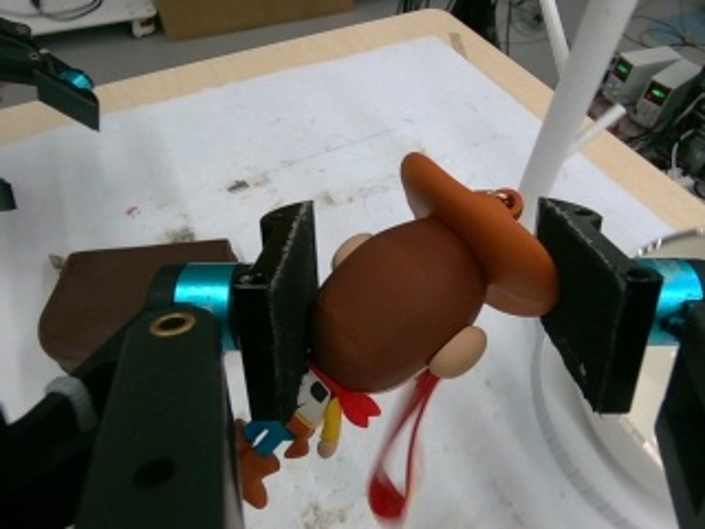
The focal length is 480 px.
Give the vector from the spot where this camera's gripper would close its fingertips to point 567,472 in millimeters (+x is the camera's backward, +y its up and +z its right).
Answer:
(-137, -105, 98)

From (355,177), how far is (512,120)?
0.560ft

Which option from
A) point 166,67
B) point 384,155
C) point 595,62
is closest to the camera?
point 595,62

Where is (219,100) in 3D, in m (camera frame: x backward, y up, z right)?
(-0.456, 0.153, -0.123)

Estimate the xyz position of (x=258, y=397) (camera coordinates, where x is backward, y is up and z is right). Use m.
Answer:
(-0.082, -0.022, -0.016)

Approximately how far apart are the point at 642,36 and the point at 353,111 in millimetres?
2054

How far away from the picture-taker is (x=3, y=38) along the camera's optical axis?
29.6 cm

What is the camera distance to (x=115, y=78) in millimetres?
1641

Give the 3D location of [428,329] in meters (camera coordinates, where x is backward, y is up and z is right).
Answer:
(-0.089, -0.012, 0.014)

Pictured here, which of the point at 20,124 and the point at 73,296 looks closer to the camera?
the point at 73,296

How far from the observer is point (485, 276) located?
0.095 meters

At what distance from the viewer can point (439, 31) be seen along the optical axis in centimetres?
58.1

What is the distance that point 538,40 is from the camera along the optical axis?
6.141 feet

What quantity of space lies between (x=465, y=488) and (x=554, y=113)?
0.679 feet

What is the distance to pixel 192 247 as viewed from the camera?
312mm

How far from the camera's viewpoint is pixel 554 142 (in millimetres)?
265

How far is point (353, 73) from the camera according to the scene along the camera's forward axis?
0.489 m

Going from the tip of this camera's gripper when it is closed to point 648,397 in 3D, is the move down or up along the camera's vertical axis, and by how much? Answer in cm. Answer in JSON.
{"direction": "down", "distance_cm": 6.6}

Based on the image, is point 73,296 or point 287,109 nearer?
point 73,296

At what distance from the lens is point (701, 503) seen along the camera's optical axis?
0.201 ft

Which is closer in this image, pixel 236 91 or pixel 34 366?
pixel 34 366

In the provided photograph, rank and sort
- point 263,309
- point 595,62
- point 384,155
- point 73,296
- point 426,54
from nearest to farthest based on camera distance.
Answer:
point 263,309, point 595,62, point 73,296, point 384,155, point 426,54

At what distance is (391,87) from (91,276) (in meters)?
0.322

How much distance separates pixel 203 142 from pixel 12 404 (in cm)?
23.8

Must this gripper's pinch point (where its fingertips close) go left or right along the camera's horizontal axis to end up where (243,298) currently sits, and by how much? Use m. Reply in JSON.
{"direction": "left", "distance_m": 0.034}

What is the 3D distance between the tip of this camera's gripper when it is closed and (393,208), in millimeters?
266
